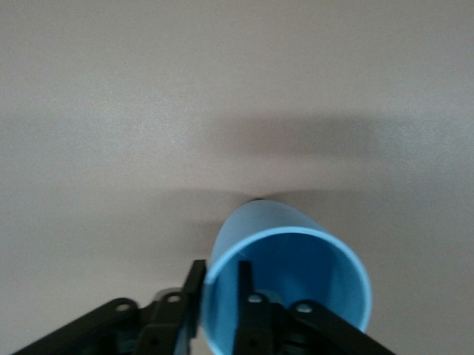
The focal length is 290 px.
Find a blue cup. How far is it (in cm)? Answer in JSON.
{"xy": [300, 262], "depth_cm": 19.4}
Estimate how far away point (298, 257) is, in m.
0.198
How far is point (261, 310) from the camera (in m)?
0.111
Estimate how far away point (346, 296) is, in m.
0.141
